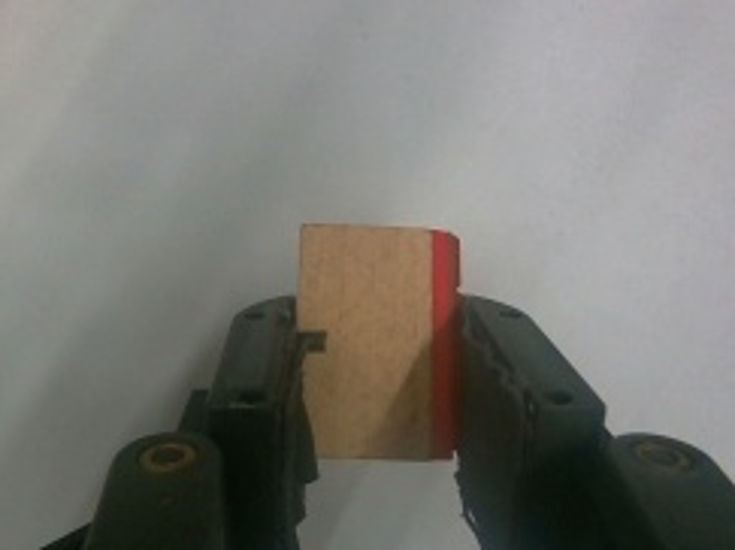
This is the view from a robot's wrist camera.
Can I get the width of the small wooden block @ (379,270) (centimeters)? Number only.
1.7
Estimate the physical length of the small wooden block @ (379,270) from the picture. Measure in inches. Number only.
1.2
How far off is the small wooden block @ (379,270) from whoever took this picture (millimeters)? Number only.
87
